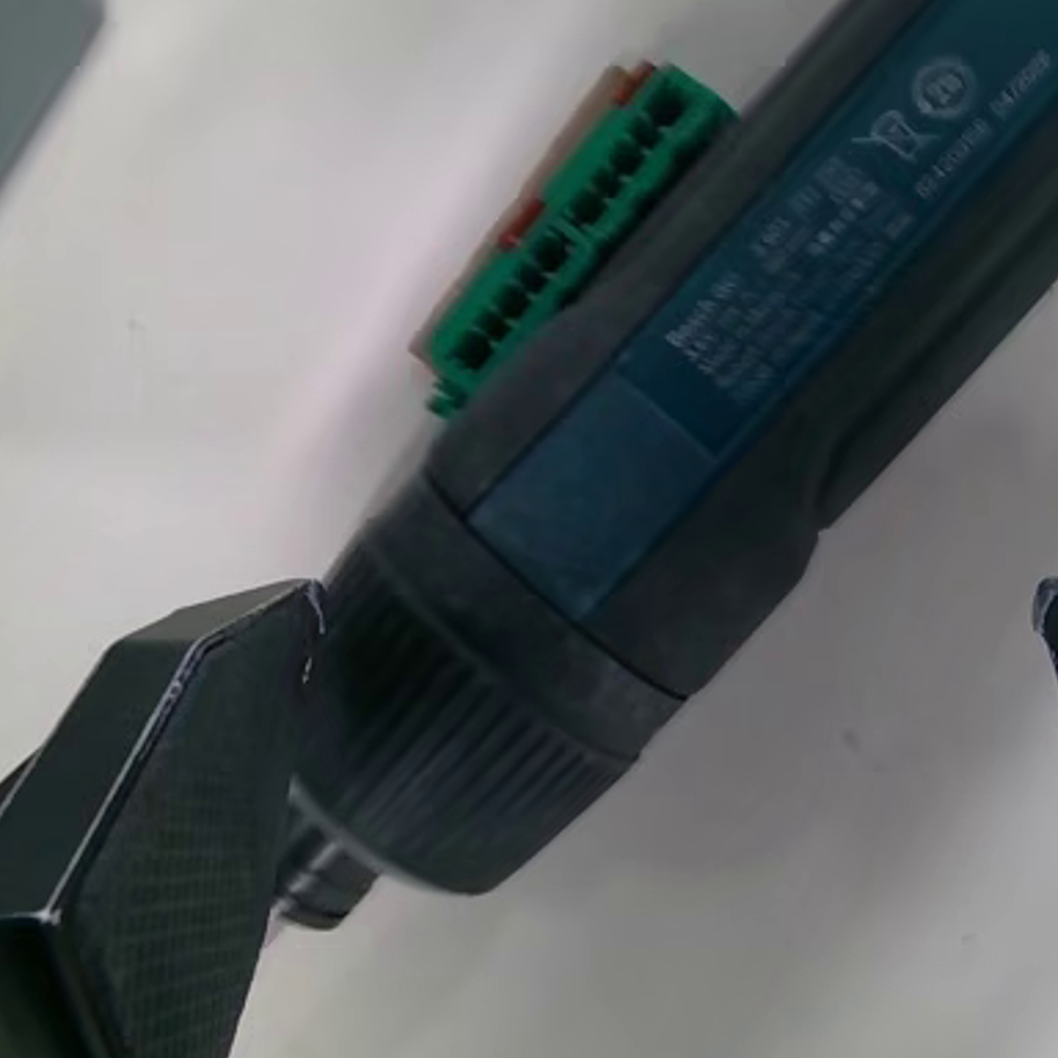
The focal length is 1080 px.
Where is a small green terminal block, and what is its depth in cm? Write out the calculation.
Pixel: (654, 136)
Edge pixels: (438, 375), (696, 84)
Size in pixels = sqrt((696 - 438)^2 + (375 - 84)^2) = 389 px
Real size ≈ 4.5 cm
Distance from the camera = focal length * real size / size in pixels = 1080 * 4.5 / 389 = 12.5 cm
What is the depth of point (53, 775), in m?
0.065
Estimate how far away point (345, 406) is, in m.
0.142
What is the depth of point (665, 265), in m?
0.105
